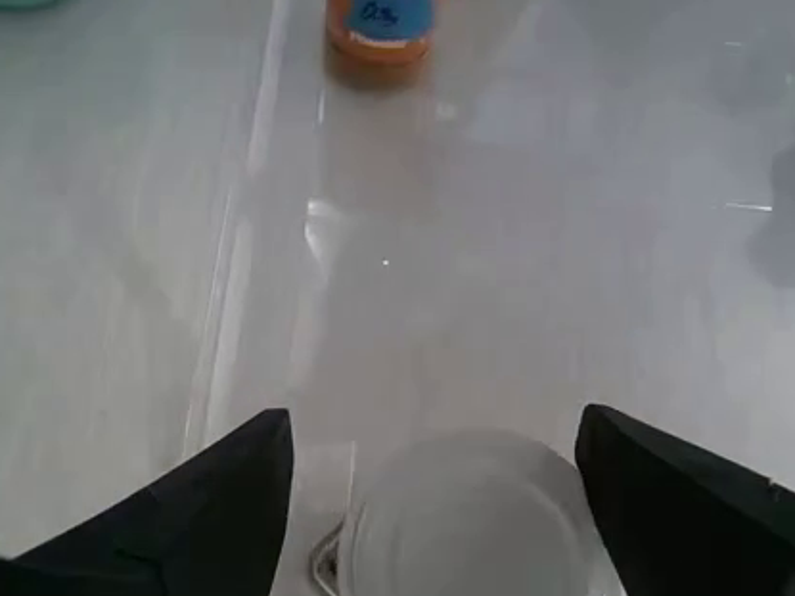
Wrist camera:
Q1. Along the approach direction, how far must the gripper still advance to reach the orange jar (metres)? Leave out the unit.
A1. 0.157

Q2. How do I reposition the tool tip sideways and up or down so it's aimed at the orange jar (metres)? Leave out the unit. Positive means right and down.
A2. [-0.013, -0.084]

